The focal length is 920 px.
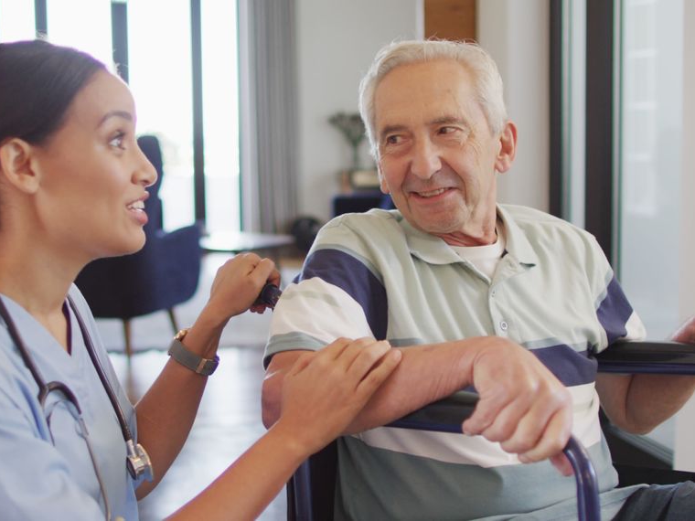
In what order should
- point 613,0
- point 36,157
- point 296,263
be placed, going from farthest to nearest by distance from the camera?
point 296,263
point 613,0
point 36,157

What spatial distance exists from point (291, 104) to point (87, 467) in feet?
28.0

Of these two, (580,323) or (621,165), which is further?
(621,165)

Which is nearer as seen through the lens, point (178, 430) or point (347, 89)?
point (178, 430)

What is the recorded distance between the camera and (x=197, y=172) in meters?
9.38

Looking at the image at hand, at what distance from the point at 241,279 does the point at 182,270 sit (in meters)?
3.55

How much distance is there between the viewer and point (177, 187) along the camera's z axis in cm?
956

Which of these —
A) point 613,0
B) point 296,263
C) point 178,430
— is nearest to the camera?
point 178,430

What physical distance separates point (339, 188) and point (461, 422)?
28.4 ft

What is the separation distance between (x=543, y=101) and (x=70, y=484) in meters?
2.63

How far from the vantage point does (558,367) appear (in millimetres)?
1466

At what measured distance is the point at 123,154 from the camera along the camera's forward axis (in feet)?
3.77

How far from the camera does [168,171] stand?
953cm

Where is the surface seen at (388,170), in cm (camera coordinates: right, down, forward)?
(7, -15, 153)

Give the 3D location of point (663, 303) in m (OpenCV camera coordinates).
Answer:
(0.93, 0.13, 2.72)

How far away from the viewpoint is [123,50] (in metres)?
8.97

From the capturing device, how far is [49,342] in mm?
1123

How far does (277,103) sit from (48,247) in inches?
331

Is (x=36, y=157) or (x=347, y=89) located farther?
(x=347, y=89)

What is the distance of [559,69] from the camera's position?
3.17m

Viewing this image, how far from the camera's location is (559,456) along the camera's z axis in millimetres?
983

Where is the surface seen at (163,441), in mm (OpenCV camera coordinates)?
(-287, 281, 1439)

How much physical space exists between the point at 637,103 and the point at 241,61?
23.1 ft
